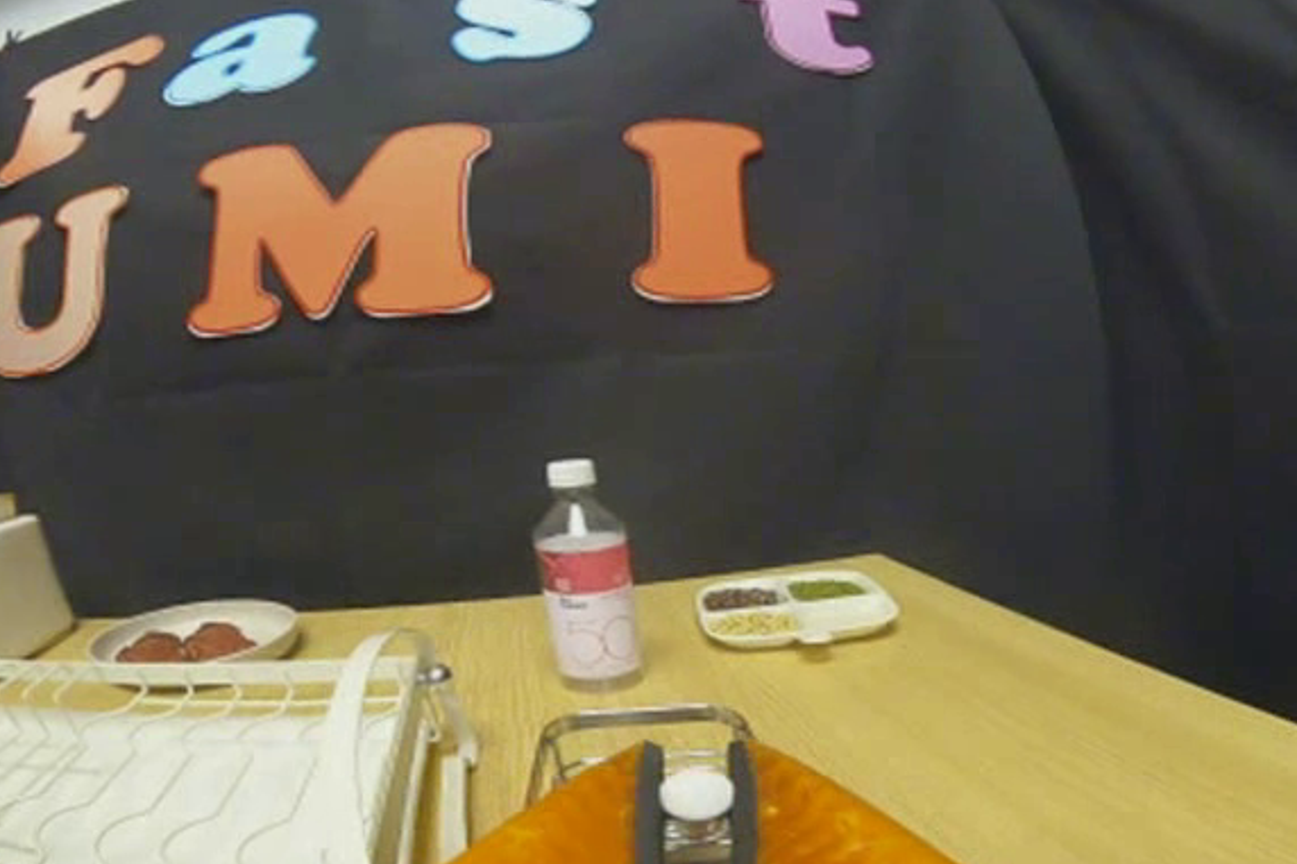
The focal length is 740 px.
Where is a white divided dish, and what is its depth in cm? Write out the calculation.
Pixel: (797, 606)
Endpoints: (699, 614), (896, 603)
Size in the image = sqrt((896 - 699)^2 + (614 - 603)^2) = 197 px
True size ≈ 16.0 cm
Distance from the camera = focal length * true size / size in the image = 740 * 16.0 / 197 = 60.1 cm
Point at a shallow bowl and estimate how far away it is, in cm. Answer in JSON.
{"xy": [193, 636], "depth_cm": 55.0}
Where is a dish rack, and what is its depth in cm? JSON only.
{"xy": [109, 774], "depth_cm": 32.2}
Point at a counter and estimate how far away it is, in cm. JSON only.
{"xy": [1130, 763], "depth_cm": 30.1}
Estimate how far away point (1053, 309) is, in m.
0.785
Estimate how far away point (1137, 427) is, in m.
0.784
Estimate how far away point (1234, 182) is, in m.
0.559
